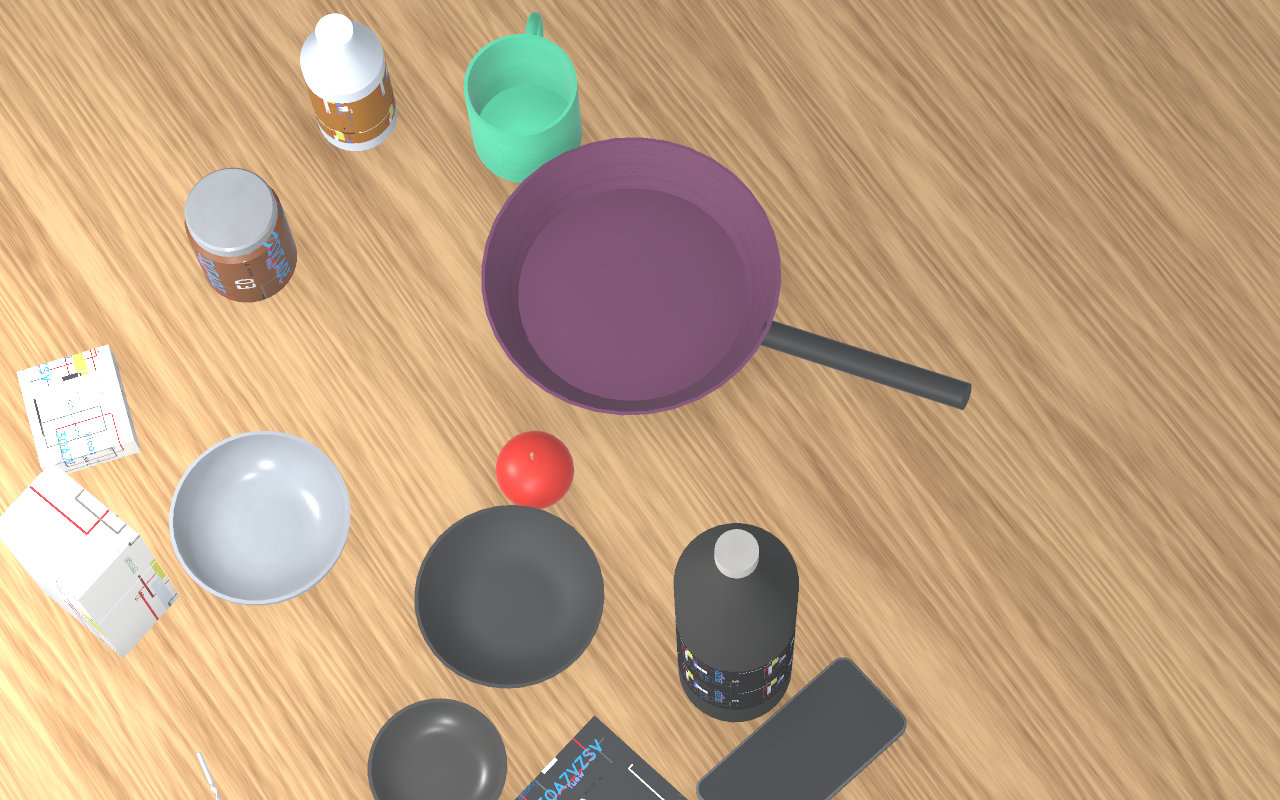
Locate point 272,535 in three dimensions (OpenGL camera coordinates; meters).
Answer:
(-0.290, -0.107, -2.280)

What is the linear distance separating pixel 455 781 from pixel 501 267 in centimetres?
41.7

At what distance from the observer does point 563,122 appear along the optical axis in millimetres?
2309

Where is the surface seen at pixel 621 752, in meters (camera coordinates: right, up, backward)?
(-0.014, -0.270, -2.207)

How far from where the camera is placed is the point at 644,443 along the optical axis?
2.30 meters

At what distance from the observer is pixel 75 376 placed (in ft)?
7.55

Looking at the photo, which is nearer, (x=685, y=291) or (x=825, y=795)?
(x=825, y=795)

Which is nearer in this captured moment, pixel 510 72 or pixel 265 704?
pixel 265 704

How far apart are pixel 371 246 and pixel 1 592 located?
1.335 feet

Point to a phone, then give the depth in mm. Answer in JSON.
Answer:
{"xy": [810, 741], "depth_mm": 2207}

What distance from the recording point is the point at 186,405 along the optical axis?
7.622ft

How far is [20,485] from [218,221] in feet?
0.88

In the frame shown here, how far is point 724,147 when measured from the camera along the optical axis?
7.834 feet

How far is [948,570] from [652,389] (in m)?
0.28

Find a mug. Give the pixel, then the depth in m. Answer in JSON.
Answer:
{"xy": [522, 102], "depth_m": 2.402}

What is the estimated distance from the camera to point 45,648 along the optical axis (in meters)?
2.26

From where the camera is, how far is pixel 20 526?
6.938 ft

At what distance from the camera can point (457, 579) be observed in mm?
2258
